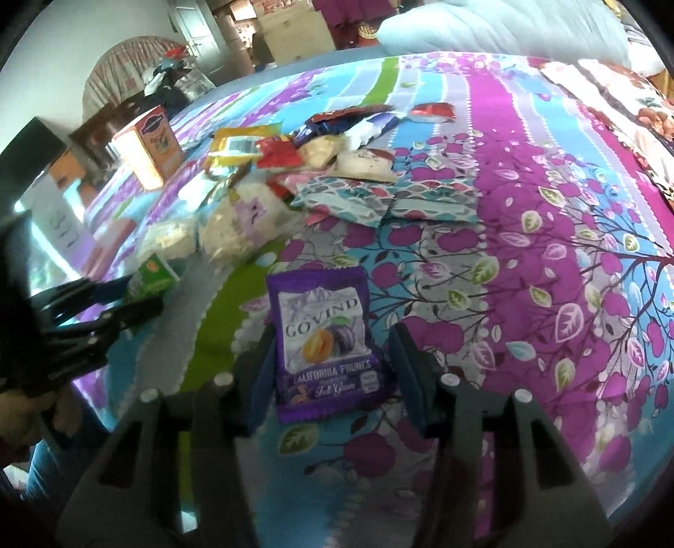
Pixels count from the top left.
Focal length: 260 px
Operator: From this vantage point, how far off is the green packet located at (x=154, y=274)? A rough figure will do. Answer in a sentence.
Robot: Its depth is about 17 cm.
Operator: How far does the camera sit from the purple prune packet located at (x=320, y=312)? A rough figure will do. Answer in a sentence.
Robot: Its depth is about 12 cm.
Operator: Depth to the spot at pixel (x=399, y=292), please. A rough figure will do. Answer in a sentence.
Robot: The depth is 14 cm.
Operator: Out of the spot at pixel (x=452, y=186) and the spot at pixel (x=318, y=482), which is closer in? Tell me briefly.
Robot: The spot at pixel (x=318, y=482), I think.
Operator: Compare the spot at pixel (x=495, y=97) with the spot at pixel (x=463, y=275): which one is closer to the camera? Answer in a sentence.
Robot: The spot at pixel (x=463, y=275) is nearer.
